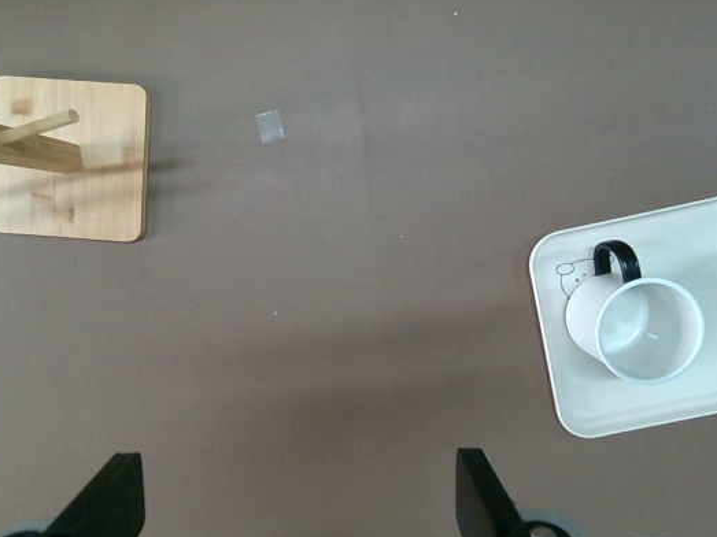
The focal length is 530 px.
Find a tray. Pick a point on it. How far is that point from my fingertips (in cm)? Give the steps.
Where the fingertips would meet: pixel (302, 462), depth ≈ 16.4 cm
Tray: pixel (557, 381), depth ≈ 54.6 cm
Forward = object depth − fingertip depth = 54.6 − 16.4 = 38.2 cm
Right of the fingertips ≈ 23.9 cm
Down from the fingertips ≈ 6.1 cm
Straight-line distance = √(forward² + right² + down²) = √(38.2² + 23.9² + 6.1²) = 45.5 cm
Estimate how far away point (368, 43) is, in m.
0.53
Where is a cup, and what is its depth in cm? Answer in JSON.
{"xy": [634, 325], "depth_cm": 54.1}
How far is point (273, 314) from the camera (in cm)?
55.5
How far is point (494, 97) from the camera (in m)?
0.53
